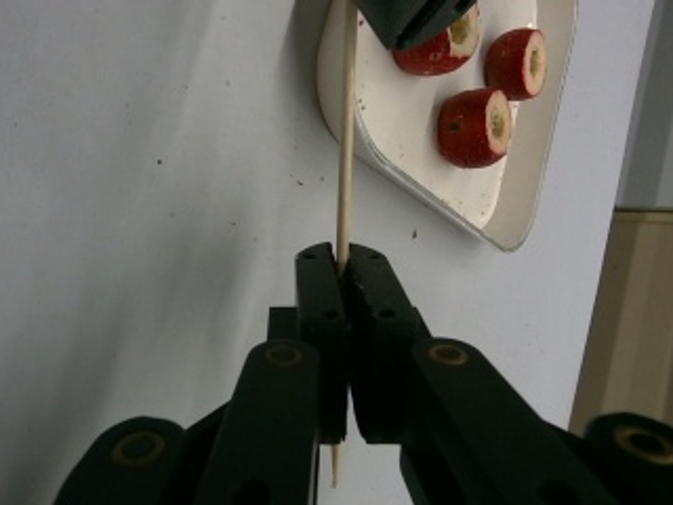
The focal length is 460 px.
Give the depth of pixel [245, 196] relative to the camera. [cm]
about 12.2 cm
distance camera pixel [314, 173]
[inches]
about 5.5 in
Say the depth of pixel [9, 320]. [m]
about 0.082 m
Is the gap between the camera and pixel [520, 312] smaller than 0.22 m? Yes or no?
no
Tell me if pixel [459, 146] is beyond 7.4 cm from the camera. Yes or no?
yes
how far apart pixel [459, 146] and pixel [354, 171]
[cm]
about 4.7 cm
